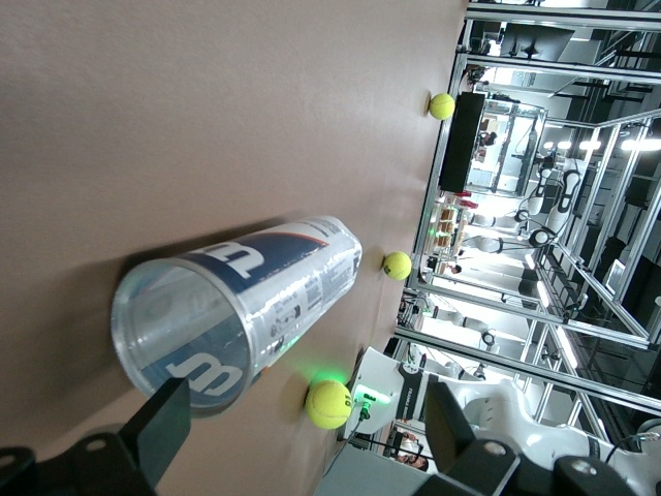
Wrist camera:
The lateral and vertical move bringing the gripper in line with the can at (239, 309) is 3.3 centimetres to the left and 3.4 centimetres up.
The forward offset of the can at (239, 309) from the gripper's fingertips along the gripper's axis is 2.2 centimetres.
